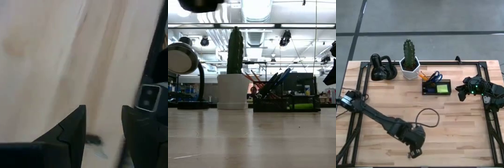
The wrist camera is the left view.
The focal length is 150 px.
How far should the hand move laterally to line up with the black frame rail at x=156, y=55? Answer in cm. 11.8 to the right
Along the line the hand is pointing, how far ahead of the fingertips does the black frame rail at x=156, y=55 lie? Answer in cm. 20.5
